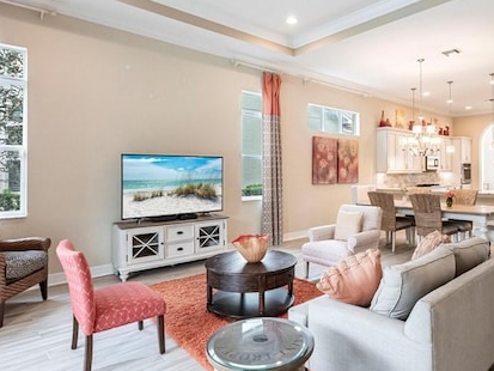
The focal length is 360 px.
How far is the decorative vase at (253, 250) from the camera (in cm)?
319.5
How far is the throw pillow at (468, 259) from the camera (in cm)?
232.4
